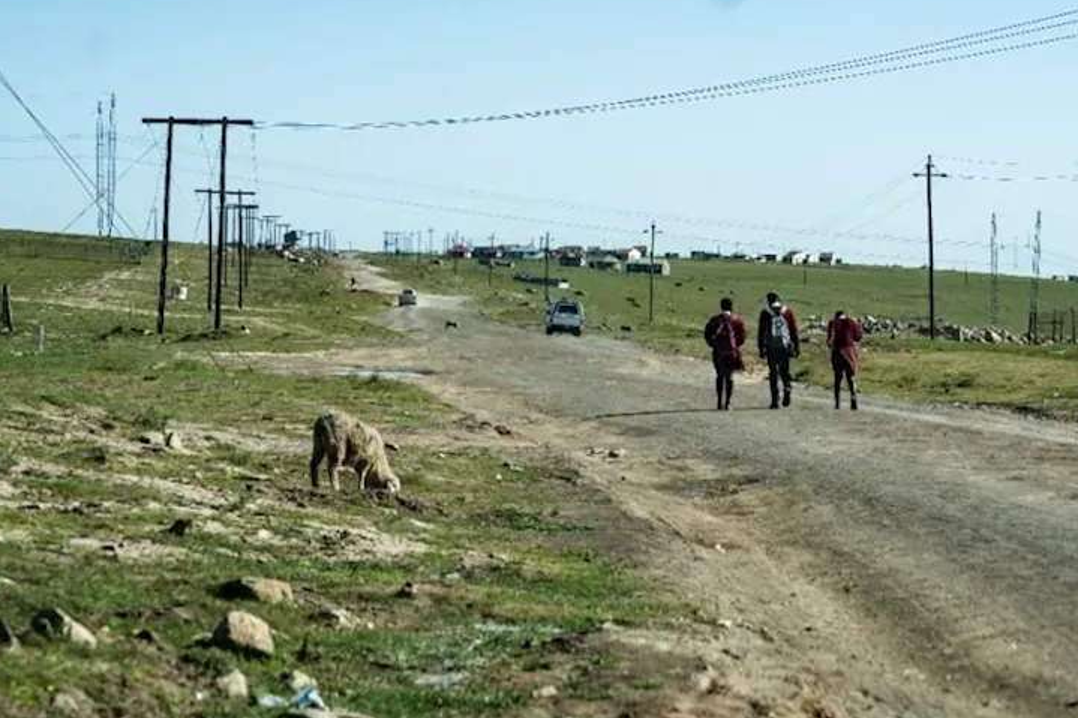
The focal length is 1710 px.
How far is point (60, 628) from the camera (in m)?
8.492
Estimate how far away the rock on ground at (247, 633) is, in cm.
896.1
